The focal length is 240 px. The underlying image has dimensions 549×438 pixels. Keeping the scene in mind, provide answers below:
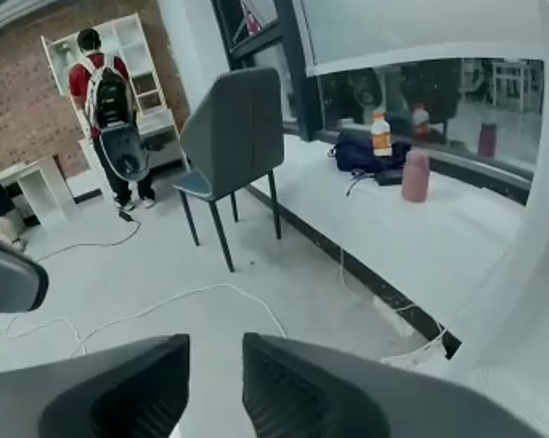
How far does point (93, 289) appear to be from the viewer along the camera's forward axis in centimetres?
105.3

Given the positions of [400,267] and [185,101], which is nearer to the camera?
[400,267]

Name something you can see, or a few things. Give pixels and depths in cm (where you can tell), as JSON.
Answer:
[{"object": "person", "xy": [100, 100]}, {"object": "grey chair", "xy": [236, 151], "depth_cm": 81.9}]

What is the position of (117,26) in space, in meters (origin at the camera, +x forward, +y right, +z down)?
(1.792, -1.547, -2.109)

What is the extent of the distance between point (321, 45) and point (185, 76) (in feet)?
5.776

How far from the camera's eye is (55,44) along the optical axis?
58.54 inches

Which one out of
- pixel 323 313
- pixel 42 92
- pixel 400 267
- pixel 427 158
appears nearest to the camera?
pixel 427 158

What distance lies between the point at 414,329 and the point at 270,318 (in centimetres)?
50.0

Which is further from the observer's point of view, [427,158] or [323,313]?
[323,313]

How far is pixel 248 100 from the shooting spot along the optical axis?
28.87 inches

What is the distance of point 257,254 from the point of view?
121.5 cm

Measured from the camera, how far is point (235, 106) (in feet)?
2.332

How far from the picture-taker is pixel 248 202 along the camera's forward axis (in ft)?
5.652

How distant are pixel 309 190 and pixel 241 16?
155.9 cm

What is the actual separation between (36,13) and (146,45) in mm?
1427

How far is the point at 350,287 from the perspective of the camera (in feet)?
3.152

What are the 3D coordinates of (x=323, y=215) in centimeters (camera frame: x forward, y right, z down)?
(106.8, 21.2, -1.3)

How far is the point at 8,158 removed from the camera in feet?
5.734
